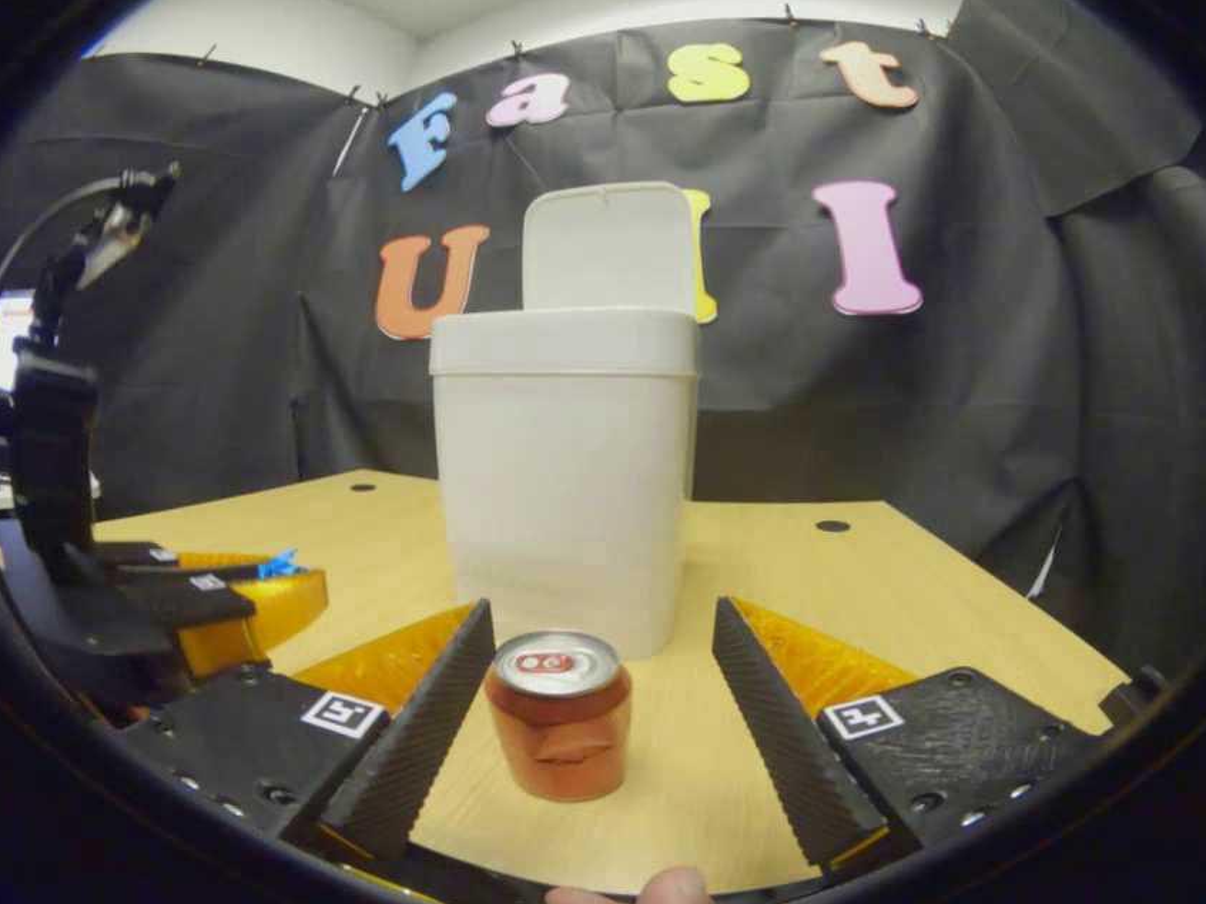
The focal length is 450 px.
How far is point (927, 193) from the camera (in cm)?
60.3
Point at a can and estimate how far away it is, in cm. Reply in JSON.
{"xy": [558, 683], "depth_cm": 16.5}
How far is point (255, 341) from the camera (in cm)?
92.0
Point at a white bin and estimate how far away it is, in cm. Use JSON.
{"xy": [565, 374], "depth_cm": 28.8}
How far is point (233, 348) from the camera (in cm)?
85.3
